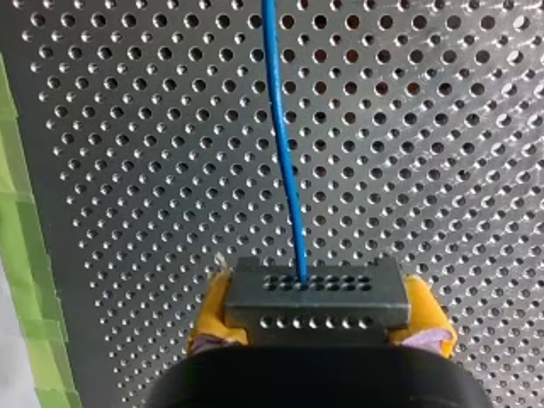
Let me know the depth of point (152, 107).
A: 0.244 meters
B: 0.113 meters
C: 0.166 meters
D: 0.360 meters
D: 0.360 meters
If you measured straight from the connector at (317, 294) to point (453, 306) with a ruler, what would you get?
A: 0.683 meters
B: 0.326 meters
B: 0.326 meters
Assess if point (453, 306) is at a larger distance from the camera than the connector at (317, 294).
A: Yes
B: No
A: Yes
